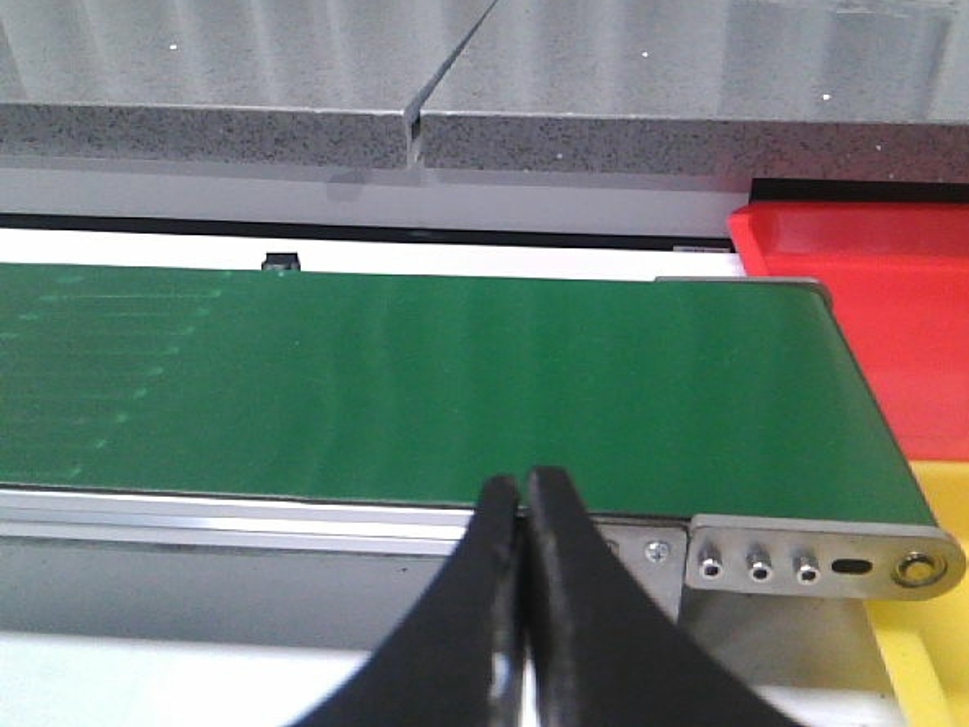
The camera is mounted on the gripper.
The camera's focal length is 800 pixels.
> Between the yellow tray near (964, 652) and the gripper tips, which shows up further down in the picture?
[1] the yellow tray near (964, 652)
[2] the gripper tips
[1] the yellow tray near (964, 652)
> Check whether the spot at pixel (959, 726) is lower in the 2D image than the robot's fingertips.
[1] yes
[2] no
[1] yes
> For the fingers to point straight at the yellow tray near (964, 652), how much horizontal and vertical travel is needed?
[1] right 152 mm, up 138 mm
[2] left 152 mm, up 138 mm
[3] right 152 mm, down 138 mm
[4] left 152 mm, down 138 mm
[3] right 152 mm, down 138 mm
